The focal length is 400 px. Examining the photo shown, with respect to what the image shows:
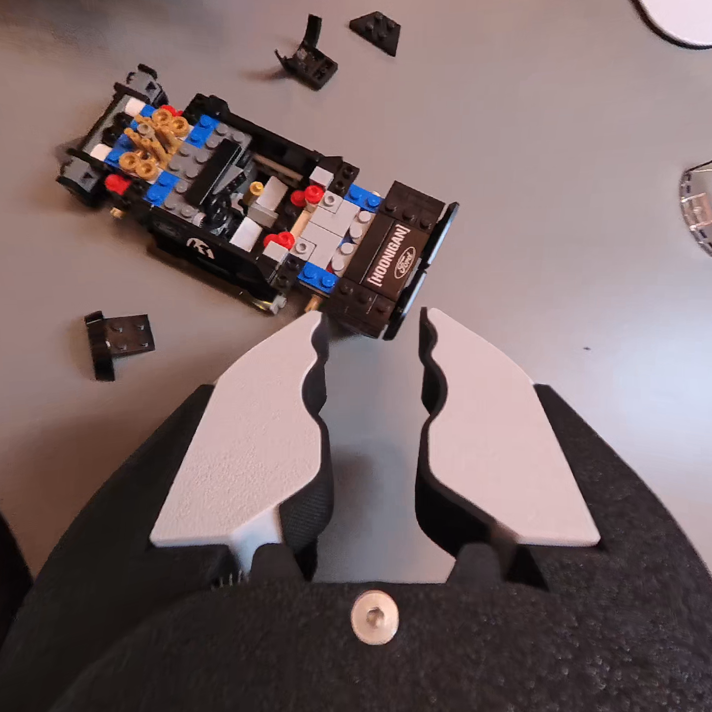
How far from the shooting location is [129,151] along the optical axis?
0.17 meters

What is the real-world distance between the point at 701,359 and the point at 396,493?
155mm

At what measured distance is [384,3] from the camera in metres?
0.21

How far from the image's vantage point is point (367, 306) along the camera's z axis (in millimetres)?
156

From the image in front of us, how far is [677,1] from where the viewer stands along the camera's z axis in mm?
207

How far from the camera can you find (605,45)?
0.675 feet

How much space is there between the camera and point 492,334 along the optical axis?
7.07 inches

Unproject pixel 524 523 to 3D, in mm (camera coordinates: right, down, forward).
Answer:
(28, 27, 64)

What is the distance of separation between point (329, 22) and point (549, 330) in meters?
0.20

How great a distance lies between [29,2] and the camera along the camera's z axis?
210mm

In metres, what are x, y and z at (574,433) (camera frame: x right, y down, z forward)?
(0.045, 0.016, 0.079)

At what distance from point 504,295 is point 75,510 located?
204 millimetres

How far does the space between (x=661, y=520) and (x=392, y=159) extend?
0.606 ft

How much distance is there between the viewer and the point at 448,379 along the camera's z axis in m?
0.10

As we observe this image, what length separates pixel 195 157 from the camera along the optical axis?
167 mm

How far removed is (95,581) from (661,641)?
7.7 centimetres

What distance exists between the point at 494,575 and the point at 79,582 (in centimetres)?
5.9

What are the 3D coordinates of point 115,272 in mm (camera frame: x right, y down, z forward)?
(-108, -38, 185)
